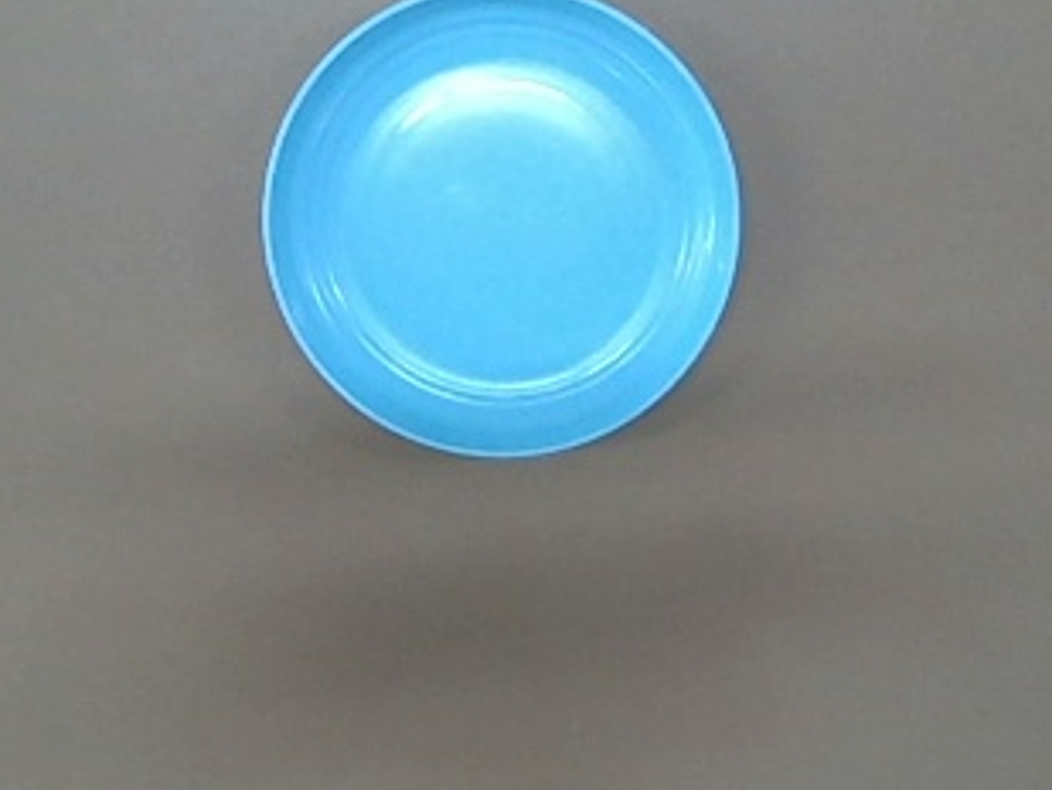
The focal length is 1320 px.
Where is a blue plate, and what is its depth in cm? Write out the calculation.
Pixel: (498, 209)
Endpoints: (263, 219), (737, 219)
Size in the image = 737 - 263 = 474 px
Physical size ≈ 19.6 cm
Distance from the camera = focal length * physical size / size in the image = 1320 * 19.6 / 474 = 54.6 cm
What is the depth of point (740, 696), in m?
0.61
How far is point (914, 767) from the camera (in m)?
0.62
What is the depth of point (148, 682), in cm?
61.3
